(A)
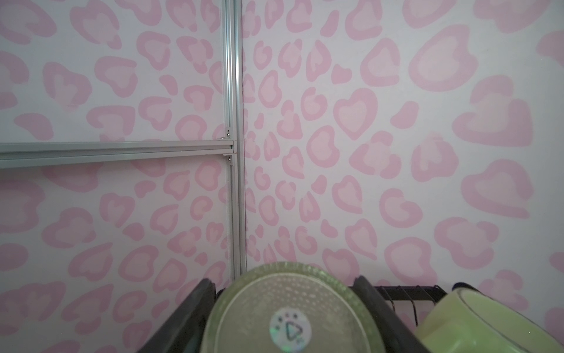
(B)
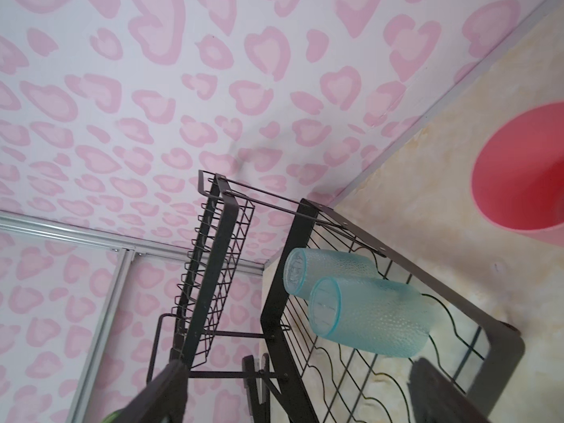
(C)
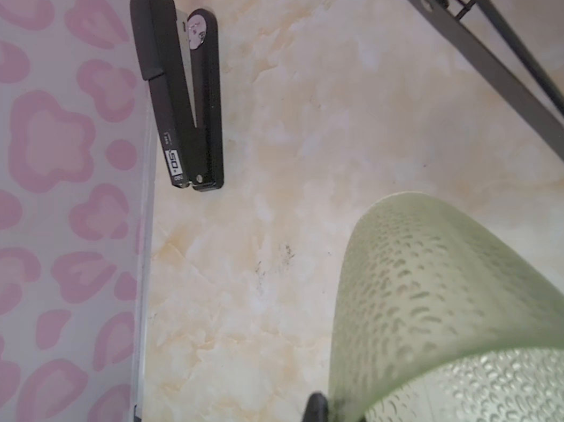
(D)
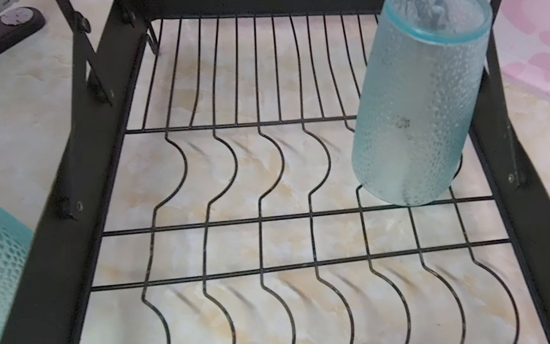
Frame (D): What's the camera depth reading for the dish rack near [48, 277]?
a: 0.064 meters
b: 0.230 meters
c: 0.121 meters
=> b: 0.230 meters
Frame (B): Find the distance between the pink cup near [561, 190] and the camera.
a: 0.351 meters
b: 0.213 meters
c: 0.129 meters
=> b: 0.213 meters
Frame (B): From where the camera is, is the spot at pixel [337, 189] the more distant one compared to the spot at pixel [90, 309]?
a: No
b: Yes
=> a: No
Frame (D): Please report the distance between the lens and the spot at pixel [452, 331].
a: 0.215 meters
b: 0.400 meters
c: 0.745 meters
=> a: 0.215 meters
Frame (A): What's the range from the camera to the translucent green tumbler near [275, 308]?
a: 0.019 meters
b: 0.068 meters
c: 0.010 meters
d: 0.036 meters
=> b: 0.068 meters
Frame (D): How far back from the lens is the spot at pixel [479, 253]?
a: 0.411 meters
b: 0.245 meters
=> b: 0.245 meters
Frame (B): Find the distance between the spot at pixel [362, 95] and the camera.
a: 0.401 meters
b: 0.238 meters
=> a: 0.401 meters
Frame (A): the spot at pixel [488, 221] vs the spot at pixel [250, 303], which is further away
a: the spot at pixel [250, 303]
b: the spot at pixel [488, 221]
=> b: the spot at pixel [488, 221]
